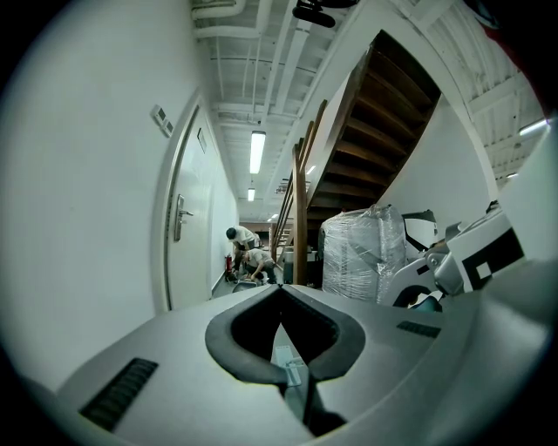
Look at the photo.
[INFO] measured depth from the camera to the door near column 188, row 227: 1277 millimetres
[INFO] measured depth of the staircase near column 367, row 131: 1359 millimetres
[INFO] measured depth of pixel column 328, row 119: 1682 millimetres
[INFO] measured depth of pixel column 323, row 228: 1618 millimetres
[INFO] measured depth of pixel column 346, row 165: 1851 millimetres
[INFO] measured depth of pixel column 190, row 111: 907 millimetres
